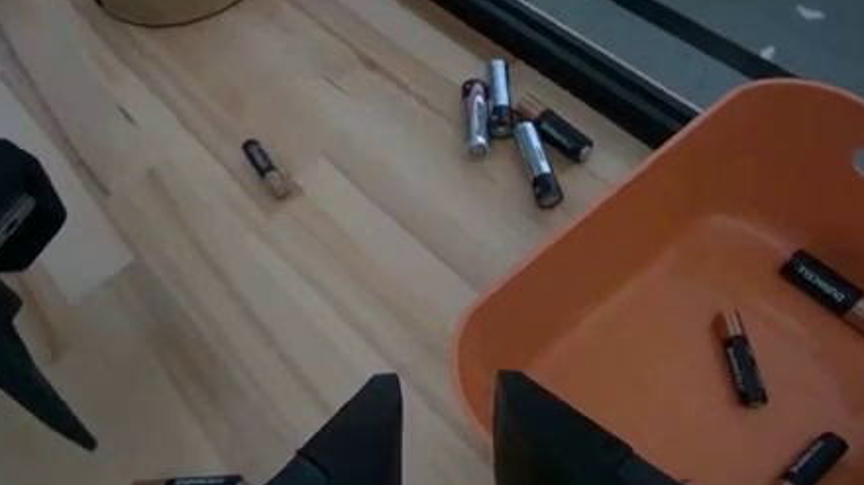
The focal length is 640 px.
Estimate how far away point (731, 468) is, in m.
0.262
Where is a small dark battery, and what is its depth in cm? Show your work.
Location: (729, 324)
Edge pixels: (724, 312), (755, 405)
Size in the image = sqrt((755 - 724)**2 + (405 - 312)**2) = 98 px
Physical size ~ 4.3 cm
Distance from the camera = focal length * physical size / size in the image = 640 * 4.3 / 98 = 28.1 cm
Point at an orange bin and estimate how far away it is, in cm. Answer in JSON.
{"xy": [751, 191], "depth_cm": 29.8}
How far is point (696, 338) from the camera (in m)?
0.291
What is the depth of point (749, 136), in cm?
27.4
